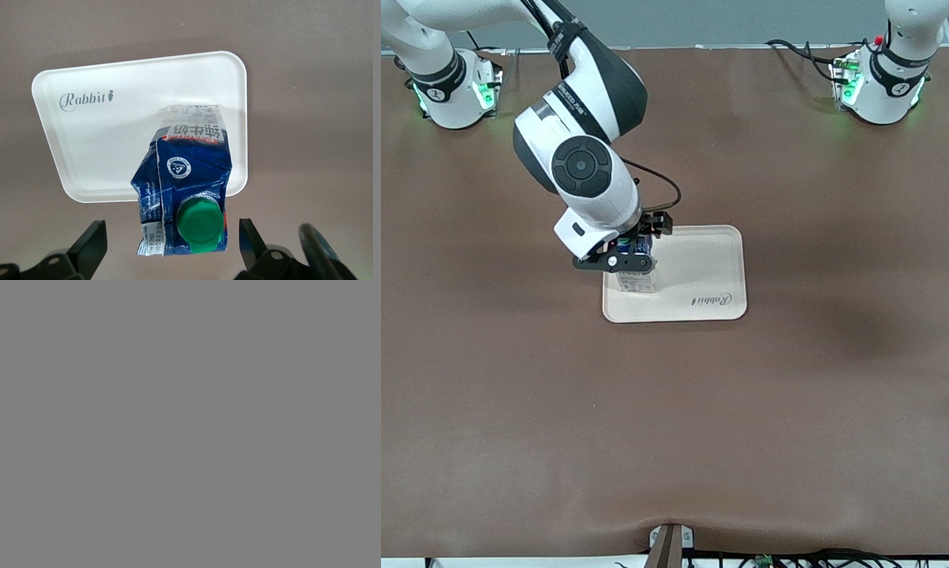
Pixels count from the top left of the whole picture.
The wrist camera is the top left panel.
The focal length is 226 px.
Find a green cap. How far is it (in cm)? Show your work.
Pixel: (200, 223)
Opposite edges: (200, 198), (200, 252)
Size in pixels = 252 - 198 = 54 px
Actual size ≈ 3.7 cm
Depth = focal length · actual size / size in pixels = 226 · 3.7 / 54 = 15.5 cm
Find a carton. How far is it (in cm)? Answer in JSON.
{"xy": [186, 169], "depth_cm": 15.2}
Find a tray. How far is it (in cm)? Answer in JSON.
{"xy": [117, 140], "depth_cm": 34.9}
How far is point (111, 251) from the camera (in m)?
0.437
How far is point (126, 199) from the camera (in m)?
0.386
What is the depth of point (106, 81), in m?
0.318
